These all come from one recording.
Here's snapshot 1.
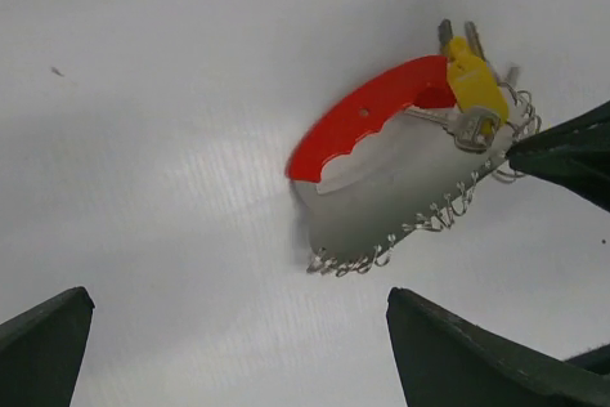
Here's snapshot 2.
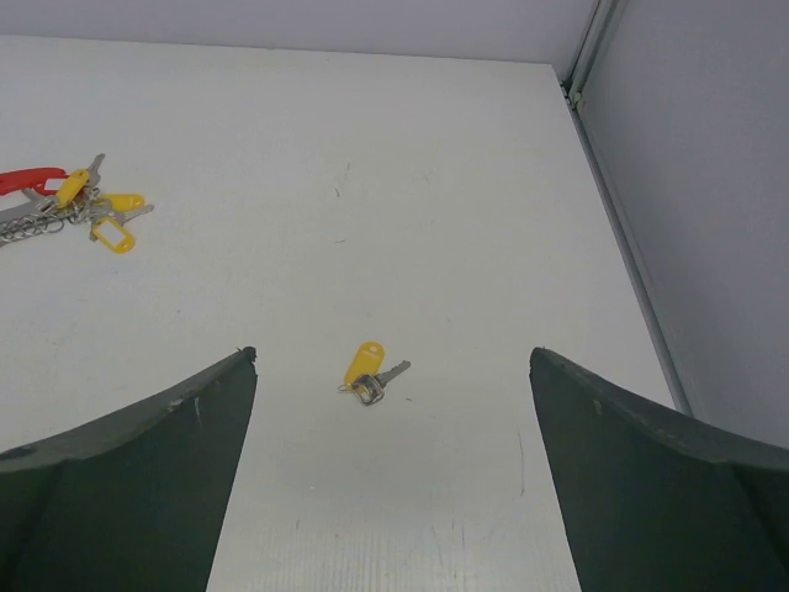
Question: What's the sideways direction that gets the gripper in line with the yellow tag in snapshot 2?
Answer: Left.

